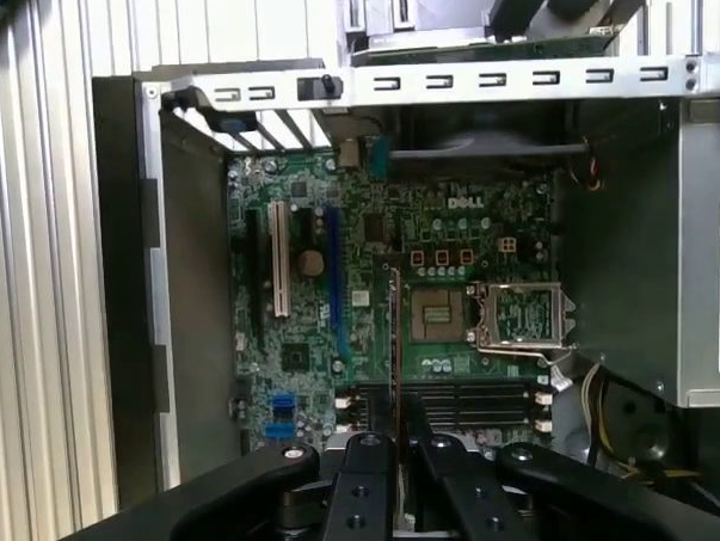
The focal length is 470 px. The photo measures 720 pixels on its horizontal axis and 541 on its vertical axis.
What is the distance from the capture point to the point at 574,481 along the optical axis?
9.6cm

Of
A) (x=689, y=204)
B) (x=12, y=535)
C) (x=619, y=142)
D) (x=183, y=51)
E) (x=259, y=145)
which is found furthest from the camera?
(x=12, y=535)

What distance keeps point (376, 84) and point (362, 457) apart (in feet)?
0.51

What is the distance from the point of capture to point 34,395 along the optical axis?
0.39 meters

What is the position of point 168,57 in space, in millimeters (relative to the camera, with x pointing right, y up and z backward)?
(-151, 168, -374)

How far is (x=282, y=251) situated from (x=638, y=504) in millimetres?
294

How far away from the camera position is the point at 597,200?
11.60 inches

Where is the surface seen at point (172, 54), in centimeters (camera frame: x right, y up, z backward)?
(-14.8, 17.1, -37.4)

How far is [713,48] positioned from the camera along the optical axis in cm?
35.3

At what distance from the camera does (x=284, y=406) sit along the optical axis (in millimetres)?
366

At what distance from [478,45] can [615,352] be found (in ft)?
0.66

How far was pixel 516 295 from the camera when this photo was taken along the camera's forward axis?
1.176ft

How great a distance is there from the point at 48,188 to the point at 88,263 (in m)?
0.07

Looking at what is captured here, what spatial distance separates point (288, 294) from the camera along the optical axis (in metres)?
0.36

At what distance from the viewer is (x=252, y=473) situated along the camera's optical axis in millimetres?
100

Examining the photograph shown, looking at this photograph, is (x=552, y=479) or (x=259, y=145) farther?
(x=259, y=145)

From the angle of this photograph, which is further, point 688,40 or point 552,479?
point 688,40

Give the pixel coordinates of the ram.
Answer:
(393, 346)
